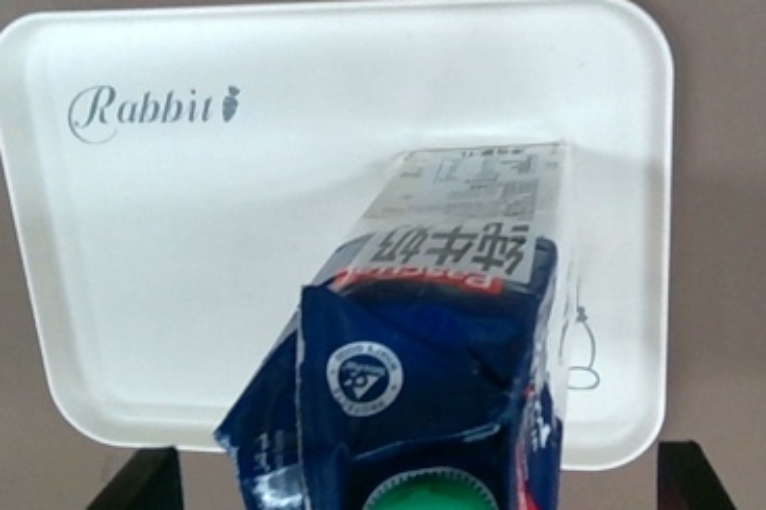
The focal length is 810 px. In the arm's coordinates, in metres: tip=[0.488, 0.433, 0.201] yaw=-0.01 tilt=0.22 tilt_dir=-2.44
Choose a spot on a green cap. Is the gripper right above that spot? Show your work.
Green cap: at (417, 483)
Spot straight below the gripper: (425, 443)
Error right in the picture ≈ -0.001 m
Error up in the picture ≈ -0.006 m
Picture right, in the arm's axes = (cos(yaw), sin(yaw)) = (cos(-0.01), sin(-0.01)) = (1.000, -0.010)
Picture up, in the arm's axes = (-sin(yaw), cos(yaw)) = (0.010, 1.000)
Move = error right · picture right + error up · picture up = -0.001 · (1.000, -0.010) + (-0.006) · (0.010, 1.000) = (-0.001, -0.006) m
Target = tip + move = (0.488, 0.433) + (-0.001, -0.006) = (0.487, 0.427) m
Length of the move = √((-0.001)² + (-0.006)²) = 0.006 m
Lined up (within 0.02 m)? 0.006 < 0.02, so yes
